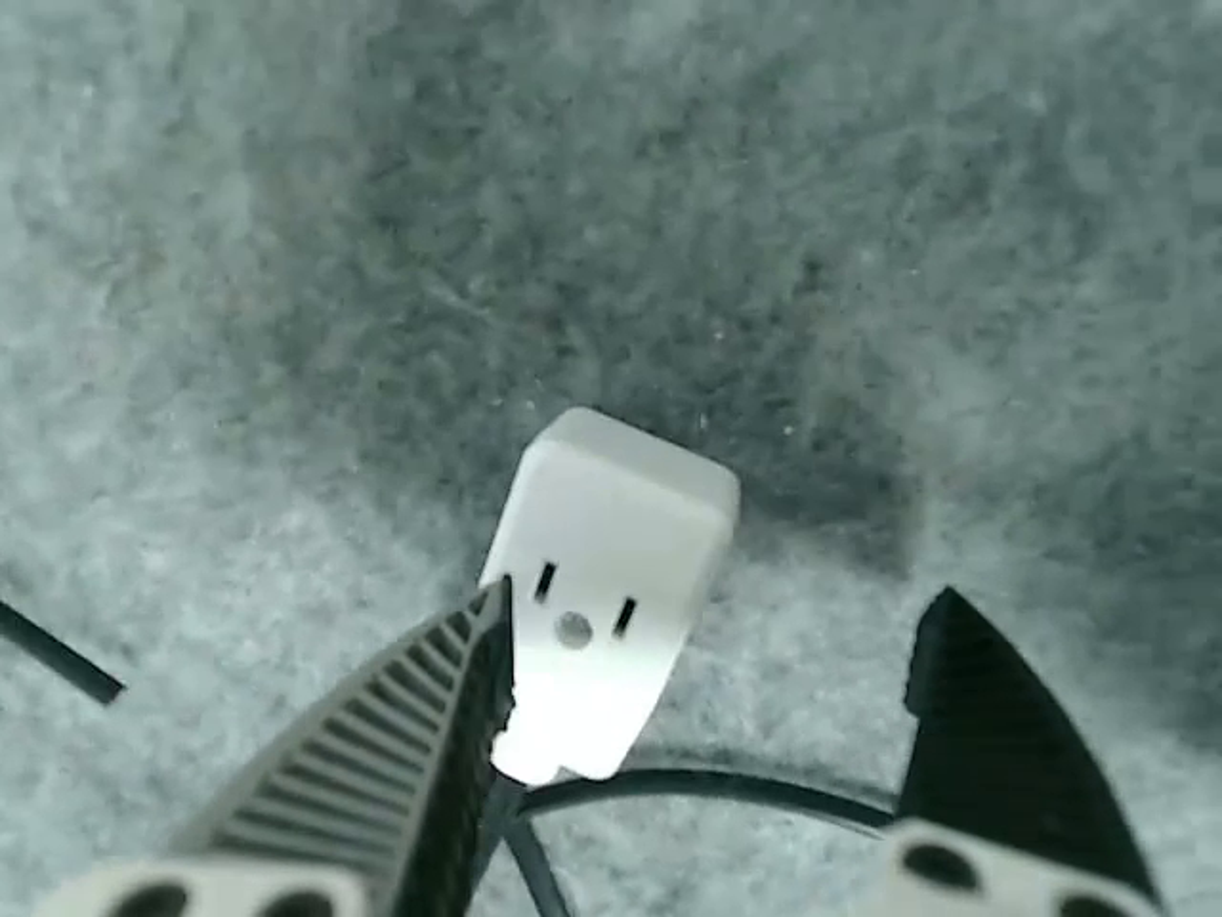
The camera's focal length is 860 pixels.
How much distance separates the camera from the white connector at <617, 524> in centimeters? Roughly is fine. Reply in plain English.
The image puts the white connector at <617, 524> at a depth of 12 cm.
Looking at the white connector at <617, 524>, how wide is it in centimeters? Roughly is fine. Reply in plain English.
From the image, the width of the white connector at <617, 524> is estimated at 3 cm.
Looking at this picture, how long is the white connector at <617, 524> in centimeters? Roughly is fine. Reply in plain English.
The overall length of the white connector at <617, 524> works out to 6 cm.
